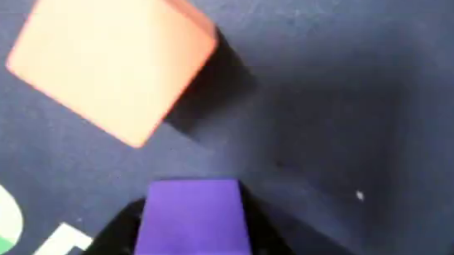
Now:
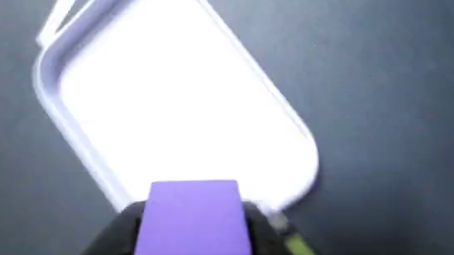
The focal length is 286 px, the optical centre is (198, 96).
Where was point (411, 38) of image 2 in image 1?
out of view
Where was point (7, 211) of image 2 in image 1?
out of view
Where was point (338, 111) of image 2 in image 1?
out of view
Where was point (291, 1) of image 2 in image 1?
out of view
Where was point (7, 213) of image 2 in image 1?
out of view
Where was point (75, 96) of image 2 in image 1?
out of view
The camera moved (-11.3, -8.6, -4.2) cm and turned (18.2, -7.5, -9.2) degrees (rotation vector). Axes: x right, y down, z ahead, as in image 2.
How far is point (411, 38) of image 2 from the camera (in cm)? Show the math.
Same point in image 1: out of view, so can't triangulate
Depth ~ 11.8 cm
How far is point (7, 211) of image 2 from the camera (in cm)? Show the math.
Same point in image 1: out of view, so can't triangulate
Depth ~ 16.7 cm
